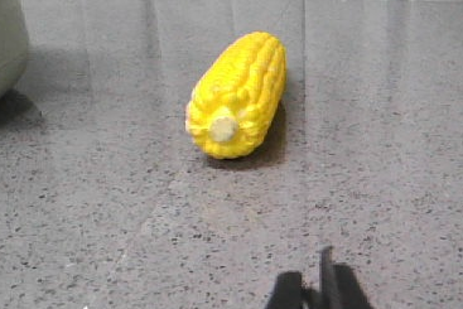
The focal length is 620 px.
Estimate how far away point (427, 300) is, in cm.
24.8
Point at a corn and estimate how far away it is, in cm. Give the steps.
Pixel: (231, 107)
Edge pixels: (201, 78), (275, 110)
Size in pixels = sqrt((275 - 201)^2 + (110 - 78)^2) = 81 px
Real size: about 4.6 cm
Distance = focal length * real size / size in pixels = 620 * 4.6 / 81 = 35.2 cm
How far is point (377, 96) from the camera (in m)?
0.45
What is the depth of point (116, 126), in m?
0.41
